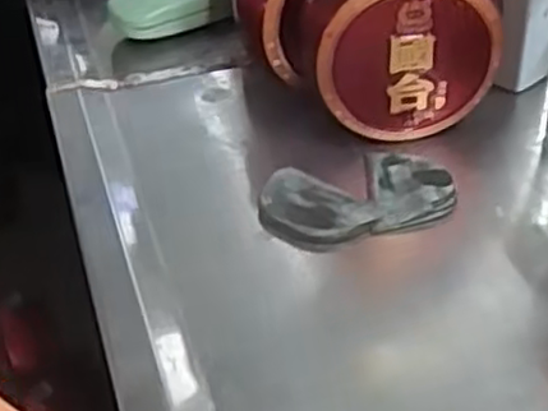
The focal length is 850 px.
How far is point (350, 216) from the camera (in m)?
0.567
